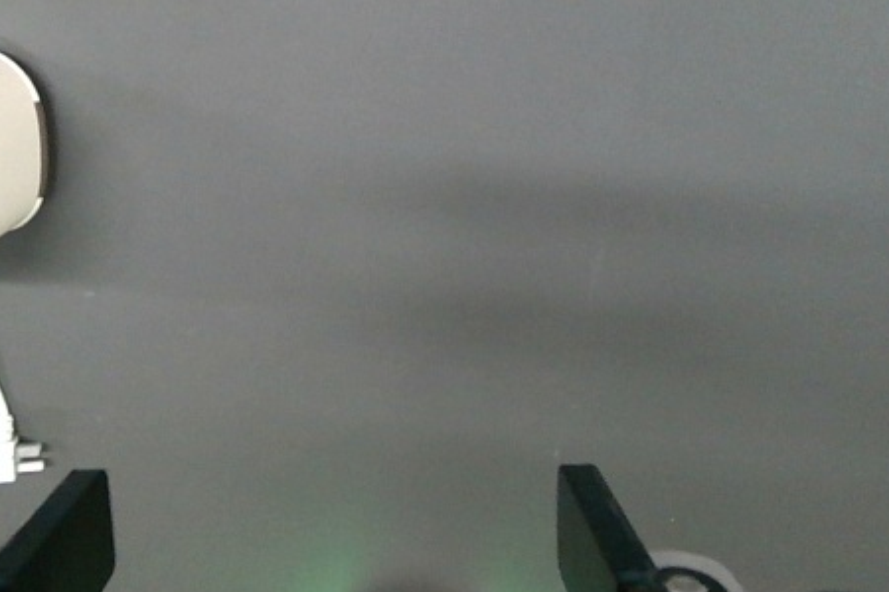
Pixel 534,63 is zero centimetres above the table.
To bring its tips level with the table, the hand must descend thirty-nine centimetres.
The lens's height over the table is fifty-three centimetres.
